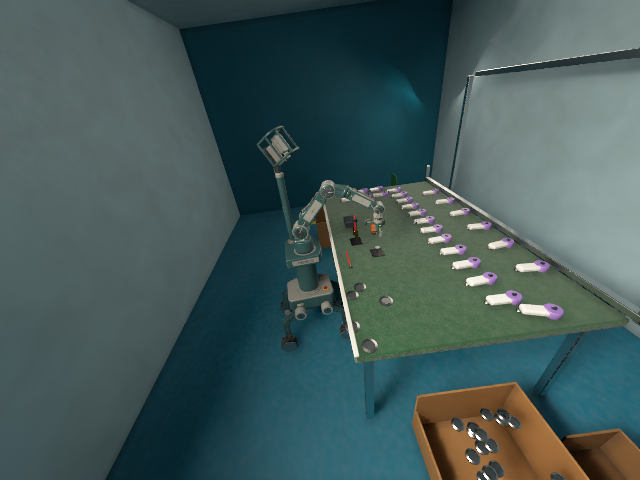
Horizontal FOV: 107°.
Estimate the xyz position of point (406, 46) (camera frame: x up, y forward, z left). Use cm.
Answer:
(283.2, 347.9, -126.6)

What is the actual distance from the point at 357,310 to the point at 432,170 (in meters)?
4.026

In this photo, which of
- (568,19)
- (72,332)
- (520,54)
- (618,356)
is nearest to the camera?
(72,332)

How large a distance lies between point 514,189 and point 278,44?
361.4cm

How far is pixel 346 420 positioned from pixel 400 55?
4.505m

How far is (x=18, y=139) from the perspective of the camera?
4.101 ft

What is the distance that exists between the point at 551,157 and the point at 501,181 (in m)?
0.634

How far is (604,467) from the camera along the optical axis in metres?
1.230

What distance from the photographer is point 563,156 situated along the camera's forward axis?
2.122 metres

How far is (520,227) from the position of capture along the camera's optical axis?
8.796 ft

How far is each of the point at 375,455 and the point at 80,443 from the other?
5.505 feet

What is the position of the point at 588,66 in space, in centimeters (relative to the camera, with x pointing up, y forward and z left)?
(134.9, 184.9, -208.8)

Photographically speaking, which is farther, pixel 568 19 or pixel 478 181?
pixel 478 181

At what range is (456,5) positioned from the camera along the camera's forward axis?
320.2cm

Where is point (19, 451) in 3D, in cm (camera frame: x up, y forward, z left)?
(-96.8, 108.8, 137.5)

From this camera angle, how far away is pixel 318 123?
12.866ft

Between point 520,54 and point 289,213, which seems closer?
point 289,213

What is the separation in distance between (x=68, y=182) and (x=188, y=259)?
132.6cm

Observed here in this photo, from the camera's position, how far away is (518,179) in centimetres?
261.9

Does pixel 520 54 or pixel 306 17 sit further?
pixel 306 17

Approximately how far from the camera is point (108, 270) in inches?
65.47

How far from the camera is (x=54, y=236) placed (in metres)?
1.355

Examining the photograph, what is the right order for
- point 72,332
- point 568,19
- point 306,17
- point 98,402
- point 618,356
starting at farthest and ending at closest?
1. point 306,17
2. point 568,19
3. point 618,356
4. point 98,402
5. point 72,332
